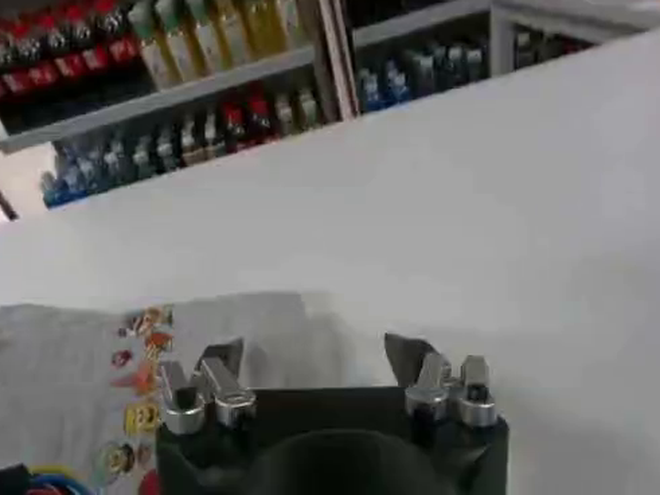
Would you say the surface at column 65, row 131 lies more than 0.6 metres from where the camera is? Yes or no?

Yes

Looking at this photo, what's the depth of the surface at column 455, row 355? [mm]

240 millimetres

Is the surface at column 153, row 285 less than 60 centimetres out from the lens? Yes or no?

Yes

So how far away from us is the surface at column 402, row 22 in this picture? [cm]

116.3 centimetres

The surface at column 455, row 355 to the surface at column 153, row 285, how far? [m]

0.235 metres

